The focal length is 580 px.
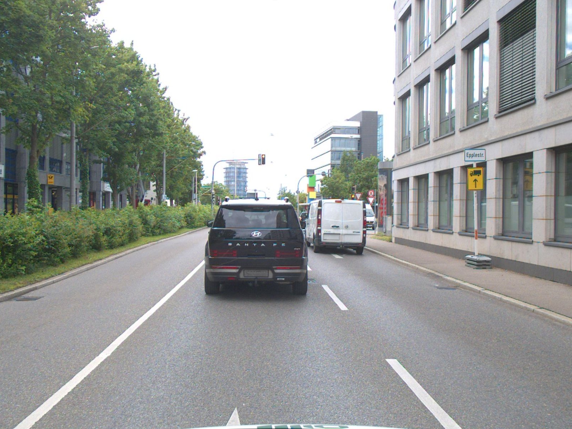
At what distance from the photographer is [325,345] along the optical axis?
6.75 metres

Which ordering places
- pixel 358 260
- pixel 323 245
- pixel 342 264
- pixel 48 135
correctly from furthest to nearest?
1. pixel 48 135
2. pixel 323 245
3. pixel 358 260
4. pixel 342 264

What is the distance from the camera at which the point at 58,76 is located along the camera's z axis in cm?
2730

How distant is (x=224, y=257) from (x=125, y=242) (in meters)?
14.0

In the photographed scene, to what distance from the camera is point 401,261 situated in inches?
713

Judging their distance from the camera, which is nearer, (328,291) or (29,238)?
(328,291)

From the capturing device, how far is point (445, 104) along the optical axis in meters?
21.0

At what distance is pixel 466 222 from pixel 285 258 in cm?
1050

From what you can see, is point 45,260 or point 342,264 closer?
point 45,260

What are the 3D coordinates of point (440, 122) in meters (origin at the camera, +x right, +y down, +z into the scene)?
(5.62, -3.17, 21.09)

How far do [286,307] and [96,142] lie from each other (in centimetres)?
3512

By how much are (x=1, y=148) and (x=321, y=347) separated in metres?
32.6

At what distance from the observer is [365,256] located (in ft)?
65.7

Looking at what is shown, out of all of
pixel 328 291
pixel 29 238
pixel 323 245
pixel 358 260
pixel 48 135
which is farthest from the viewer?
pixel 48 135

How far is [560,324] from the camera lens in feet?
27.4

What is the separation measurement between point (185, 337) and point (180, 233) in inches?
1172

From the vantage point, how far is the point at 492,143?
1591 centimetres

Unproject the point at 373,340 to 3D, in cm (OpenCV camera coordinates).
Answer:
(107, 146, 708)

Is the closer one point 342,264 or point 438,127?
point 342,264

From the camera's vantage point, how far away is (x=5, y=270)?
11.6 m

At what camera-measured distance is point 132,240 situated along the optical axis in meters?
24.5

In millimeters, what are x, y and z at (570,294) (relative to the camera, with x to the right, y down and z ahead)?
(5196, 1391, 10697)

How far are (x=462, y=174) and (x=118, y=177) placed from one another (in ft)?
107
